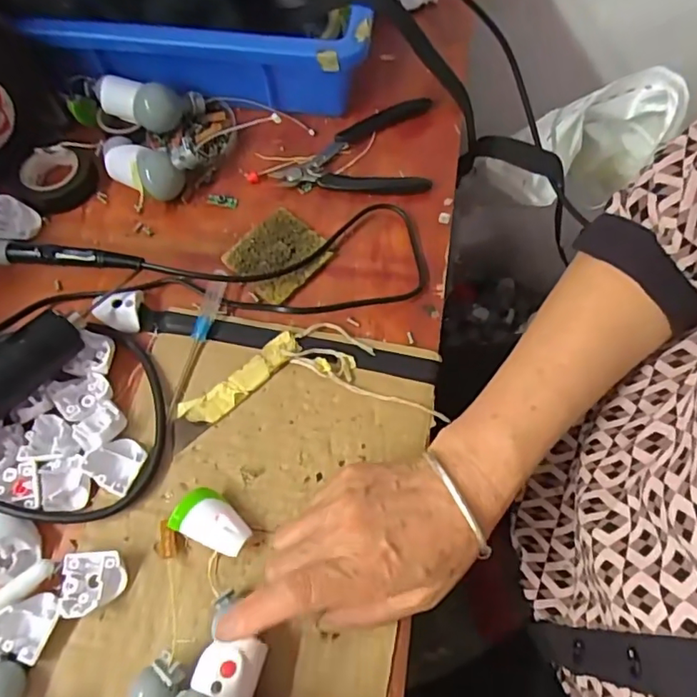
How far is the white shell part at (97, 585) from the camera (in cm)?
32.0
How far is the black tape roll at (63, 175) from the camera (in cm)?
45.1
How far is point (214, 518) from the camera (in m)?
0.322
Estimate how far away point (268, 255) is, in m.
0.414
